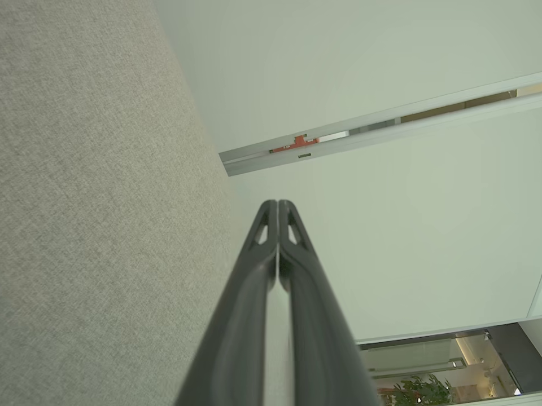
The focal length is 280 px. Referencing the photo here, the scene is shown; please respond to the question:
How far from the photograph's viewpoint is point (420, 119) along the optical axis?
70.2 cm

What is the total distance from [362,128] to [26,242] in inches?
28.63

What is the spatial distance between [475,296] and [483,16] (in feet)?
3.096

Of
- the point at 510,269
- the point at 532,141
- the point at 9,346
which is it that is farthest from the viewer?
the point at 510,269

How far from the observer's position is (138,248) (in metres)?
0.224

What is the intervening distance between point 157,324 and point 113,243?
0.080m

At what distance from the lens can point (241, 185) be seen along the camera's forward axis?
2.747 feet

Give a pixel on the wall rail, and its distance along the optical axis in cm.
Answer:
[257,159], 79.2 cm

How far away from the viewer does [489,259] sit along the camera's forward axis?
0.931 metres

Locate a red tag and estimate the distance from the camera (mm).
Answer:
(297, 143), 759 mm

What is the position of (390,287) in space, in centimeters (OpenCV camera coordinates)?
(44.8, 31.5, 103.6)

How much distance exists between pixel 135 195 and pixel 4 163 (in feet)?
0.314

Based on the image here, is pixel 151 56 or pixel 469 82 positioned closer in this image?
pixel 151 56

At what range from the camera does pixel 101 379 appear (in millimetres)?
176

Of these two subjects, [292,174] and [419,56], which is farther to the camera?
[292,174]

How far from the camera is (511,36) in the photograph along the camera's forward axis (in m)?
0.587

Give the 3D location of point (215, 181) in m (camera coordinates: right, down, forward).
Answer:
(-0.080, -0.032, 0.401)

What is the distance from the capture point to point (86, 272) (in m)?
0.178

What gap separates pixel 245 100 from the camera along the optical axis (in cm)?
70.4
